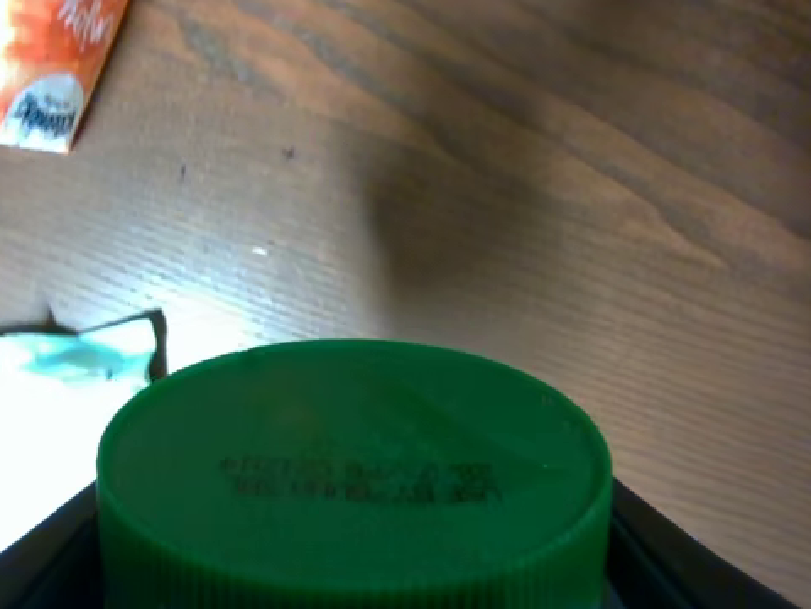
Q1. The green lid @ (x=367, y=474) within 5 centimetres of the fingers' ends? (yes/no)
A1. Yes

